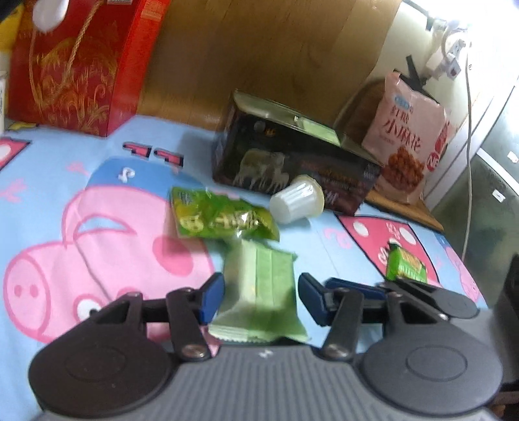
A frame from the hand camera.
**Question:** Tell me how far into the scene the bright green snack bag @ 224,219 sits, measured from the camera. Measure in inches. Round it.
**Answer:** The depth is 7 in.

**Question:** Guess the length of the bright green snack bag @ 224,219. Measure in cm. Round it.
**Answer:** Around 9 cm long.

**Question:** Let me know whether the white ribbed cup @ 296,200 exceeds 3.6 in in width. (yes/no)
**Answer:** No

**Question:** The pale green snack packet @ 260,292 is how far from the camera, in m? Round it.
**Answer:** It's 0.15 m away.

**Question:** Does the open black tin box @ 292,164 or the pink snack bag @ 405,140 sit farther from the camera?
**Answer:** I'd go with the pink snack bag.

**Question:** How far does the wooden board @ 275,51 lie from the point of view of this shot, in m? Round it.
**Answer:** About 0.31 m.

